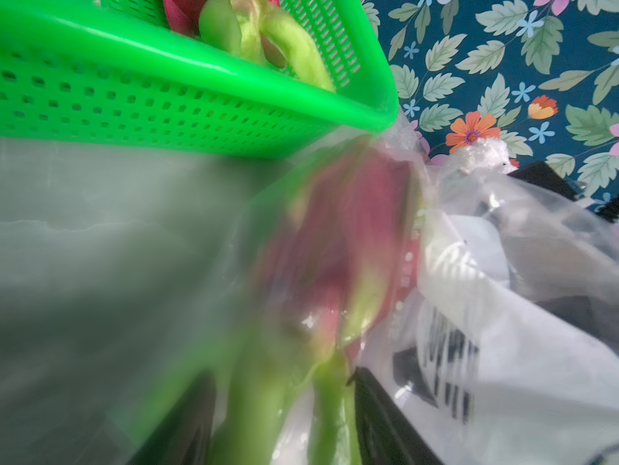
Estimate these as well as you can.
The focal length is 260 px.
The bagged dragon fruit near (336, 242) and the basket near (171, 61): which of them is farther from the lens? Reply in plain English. The bagged dragon fruit, by depth.
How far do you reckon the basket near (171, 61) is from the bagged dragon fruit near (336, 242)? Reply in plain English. Straight line: 89 millimeters.
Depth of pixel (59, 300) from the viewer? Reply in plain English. It's 110 millimeters away.
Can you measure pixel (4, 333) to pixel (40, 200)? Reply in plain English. Around 58 millimeters, point to point.
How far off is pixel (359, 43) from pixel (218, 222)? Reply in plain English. Best guess: 187 millimeters.
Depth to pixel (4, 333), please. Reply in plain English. About 95 millimeters.
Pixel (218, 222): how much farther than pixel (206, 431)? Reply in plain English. Around 98 millimeters, I think.
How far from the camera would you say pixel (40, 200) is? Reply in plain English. Pixel (40, 200) sits about 117 millimeters away.
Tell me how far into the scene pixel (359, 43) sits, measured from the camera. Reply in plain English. The camera is 228 millimeters from pixel (359, 43).
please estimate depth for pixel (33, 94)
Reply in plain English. That's 94 millimeters.
